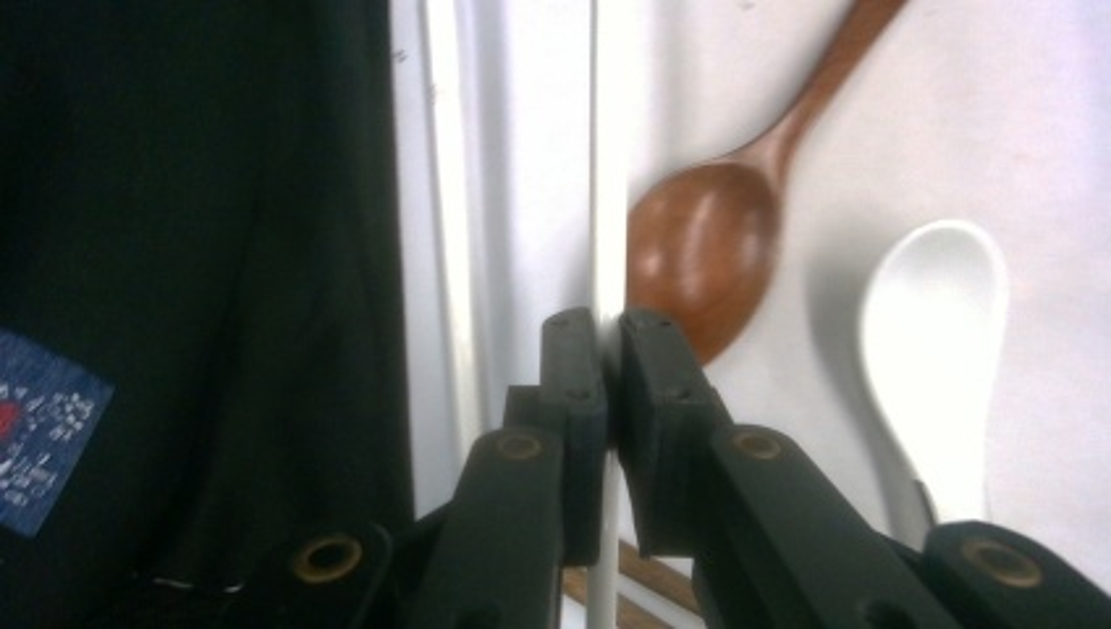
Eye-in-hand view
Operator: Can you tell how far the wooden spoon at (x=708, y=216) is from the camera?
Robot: 14.0 centimetres
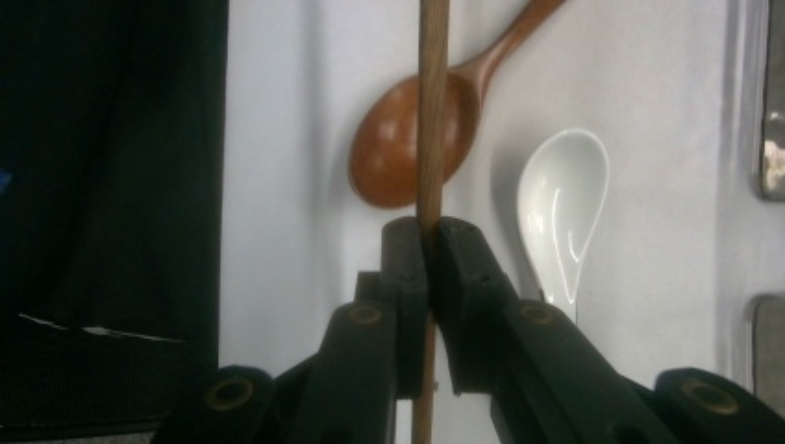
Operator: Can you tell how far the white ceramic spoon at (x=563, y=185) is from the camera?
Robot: 16.9 centimetres
